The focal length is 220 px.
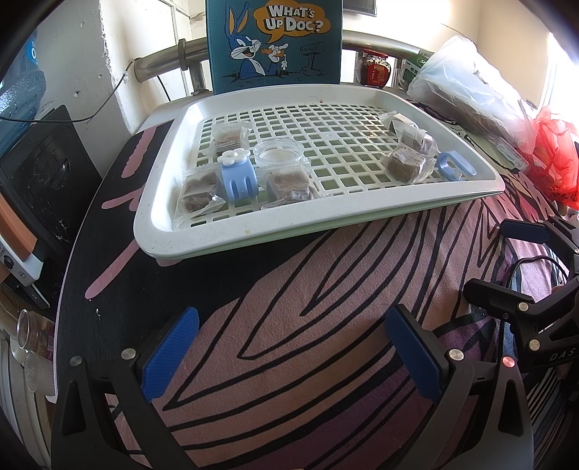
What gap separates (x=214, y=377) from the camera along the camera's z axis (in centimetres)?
9.2

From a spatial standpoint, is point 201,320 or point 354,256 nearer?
point 201,320

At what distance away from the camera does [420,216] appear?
0.155 metres

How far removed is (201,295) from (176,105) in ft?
1.404

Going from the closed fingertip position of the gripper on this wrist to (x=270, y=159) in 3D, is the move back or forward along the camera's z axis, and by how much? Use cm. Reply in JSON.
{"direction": "forward", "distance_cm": 4.2}

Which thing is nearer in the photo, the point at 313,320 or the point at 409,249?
the point at 313,320

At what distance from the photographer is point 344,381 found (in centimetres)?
9.1

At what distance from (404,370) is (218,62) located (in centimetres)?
47.8

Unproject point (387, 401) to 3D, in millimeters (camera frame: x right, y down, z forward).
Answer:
(48, 79, 82)

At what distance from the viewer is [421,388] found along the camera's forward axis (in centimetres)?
6.0

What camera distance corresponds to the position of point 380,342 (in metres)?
0.102

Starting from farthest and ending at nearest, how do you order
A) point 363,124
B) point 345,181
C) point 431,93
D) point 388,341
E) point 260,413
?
point 431,93 → point 363,124 → point 345,181 → point 388,341 → point 260,413

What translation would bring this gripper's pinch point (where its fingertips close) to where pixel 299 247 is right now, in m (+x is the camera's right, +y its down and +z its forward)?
(0.005, -0.032, 0.008)

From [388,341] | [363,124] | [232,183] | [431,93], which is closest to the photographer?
[388,341]

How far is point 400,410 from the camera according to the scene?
0.256 ft

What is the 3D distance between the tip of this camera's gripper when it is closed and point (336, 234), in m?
0.052

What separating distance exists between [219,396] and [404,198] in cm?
14.3

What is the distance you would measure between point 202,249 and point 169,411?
3.51 inches

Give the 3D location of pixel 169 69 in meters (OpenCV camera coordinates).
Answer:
(-0.268, -0.380, 0.320)

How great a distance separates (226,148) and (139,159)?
5.31 inches

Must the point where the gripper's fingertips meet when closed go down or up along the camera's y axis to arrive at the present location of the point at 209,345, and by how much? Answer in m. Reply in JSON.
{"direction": "down", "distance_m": 0.019}

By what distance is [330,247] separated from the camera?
0.454ft

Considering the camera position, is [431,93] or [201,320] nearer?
[201,320]

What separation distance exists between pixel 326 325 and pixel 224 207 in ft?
0.304

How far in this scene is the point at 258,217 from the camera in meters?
0.103

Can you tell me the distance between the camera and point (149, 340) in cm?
7.0

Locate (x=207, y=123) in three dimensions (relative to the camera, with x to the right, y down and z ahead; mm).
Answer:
(-105, -149, 236)
